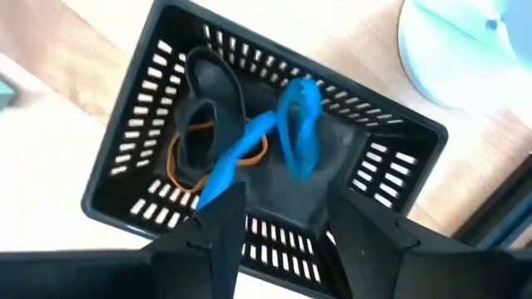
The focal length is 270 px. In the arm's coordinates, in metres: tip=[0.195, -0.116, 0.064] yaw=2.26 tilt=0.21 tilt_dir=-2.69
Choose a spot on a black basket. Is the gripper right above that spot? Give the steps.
Black basket: pixel (391, 141)
Going straight down, the gripper lands at: (275, 157)
Offset right in the image ≈ 0.069 m
Offset up in the image ≈ 0.013 m
Image right, in the arm's axes = (cos(yaw), sin(yaw)) = (cos(2.26), sin(2.26)) = (-0.636, 0.772)
Image up, in the arm's axes = (-sin(yaw), cos(yaw)) = (-0.772, -0.636)
Move = offset right × image right + offset up × image up = 0.069 × (-0.636, 0.772) + 0.013 × (-0.772, -0.636) = (-0.054, 0.045) m
Target = tip + move = (0.195, -0.116) + (-0.054, 0.045) = (0.141, -0.071) m
Length of the move = √((-0.054)² + 0.045²) = 0.070 m
Lined up (within 0.02 m)? 0.070 ≥ 0.02, so no
